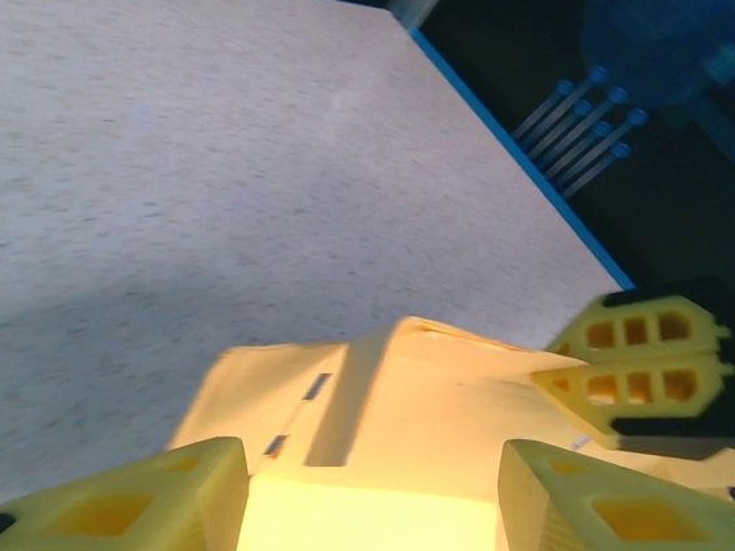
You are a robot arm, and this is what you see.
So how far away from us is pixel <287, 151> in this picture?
41.7 cm
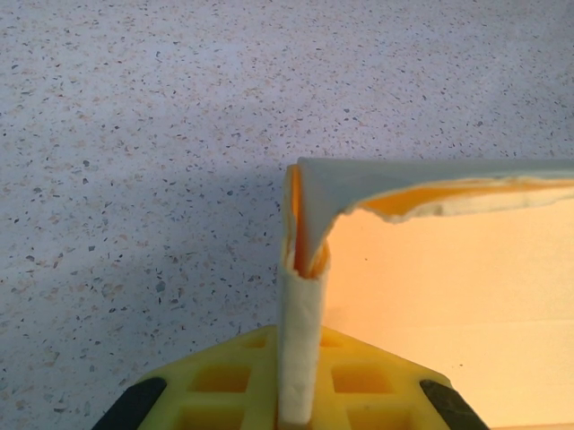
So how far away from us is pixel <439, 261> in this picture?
9.4 cm
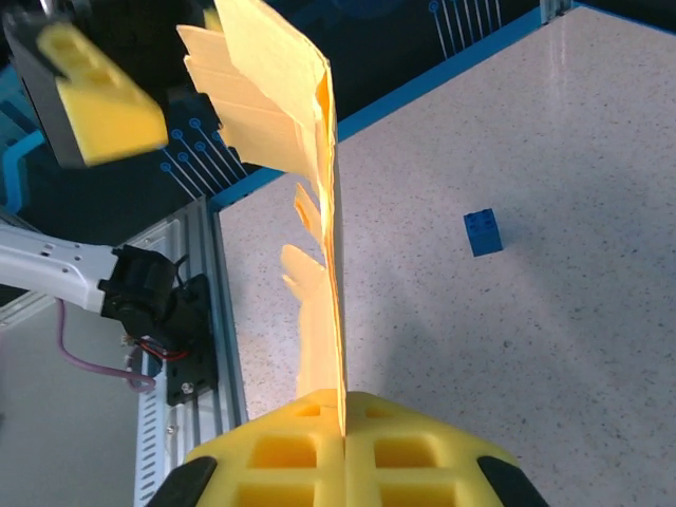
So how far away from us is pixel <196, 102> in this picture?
67.8 cm
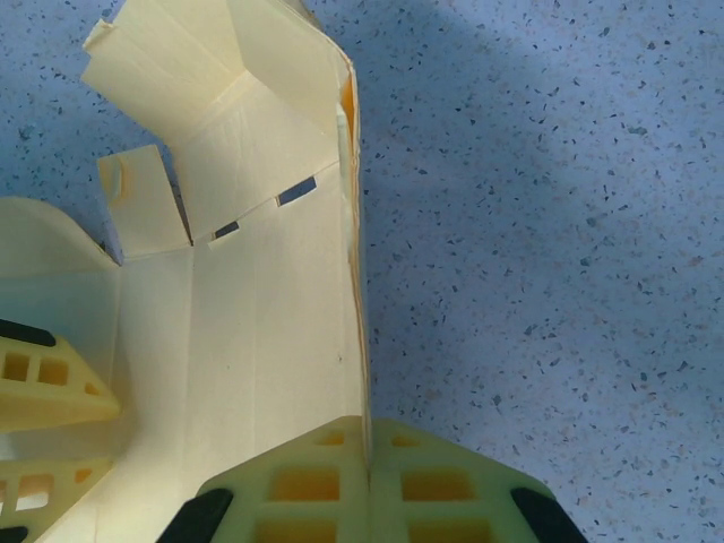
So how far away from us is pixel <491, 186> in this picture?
19.0 cm
